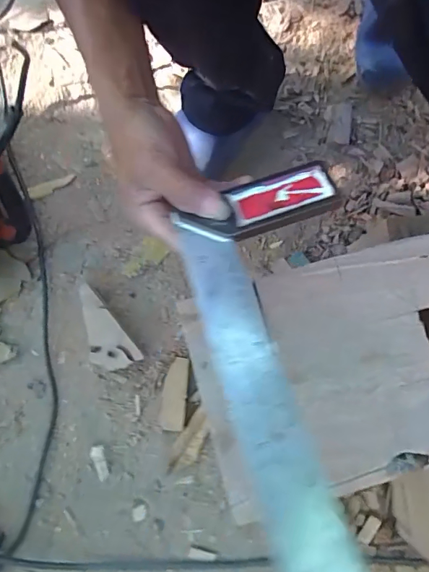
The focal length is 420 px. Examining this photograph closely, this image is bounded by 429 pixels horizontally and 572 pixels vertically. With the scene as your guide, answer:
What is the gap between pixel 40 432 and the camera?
0.567m

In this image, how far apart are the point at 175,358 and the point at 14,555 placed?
0.317 m

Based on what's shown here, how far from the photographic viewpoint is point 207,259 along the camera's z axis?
29.7 centimetres

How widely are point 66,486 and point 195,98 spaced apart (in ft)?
1.732

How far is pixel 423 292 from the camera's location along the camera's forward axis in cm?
32.6

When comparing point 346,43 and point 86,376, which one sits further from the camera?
point 346,43

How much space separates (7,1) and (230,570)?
2.914ft

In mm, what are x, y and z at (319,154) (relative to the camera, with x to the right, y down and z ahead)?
(159, -198, 641)

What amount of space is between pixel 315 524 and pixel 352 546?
1.9cm

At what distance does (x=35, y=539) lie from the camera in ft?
1.784

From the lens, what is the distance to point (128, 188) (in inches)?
12.30

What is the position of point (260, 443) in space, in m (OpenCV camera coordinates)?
(0.025, 0.087, 0.234)

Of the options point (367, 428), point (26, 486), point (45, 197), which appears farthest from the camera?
point (45, 197)

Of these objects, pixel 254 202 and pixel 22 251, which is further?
pixel 22 251

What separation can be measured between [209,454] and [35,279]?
0.339 m

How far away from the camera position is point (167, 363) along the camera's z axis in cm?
57.5

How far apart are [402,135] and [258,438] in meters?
0.571

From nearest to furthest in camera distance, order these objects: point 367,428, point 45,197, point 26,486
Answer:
point 367,428 → point 26,486 → point 45,197

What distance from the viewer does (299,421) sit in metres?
0.236

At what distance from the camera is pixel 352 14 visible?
0.667 metres

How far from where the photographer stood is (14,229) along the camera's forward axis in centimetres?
56.4

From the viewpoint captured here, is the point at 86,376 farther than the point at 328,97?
No

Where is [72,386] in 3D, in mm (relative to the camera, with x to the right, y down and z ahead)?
(-193, 136, 577)
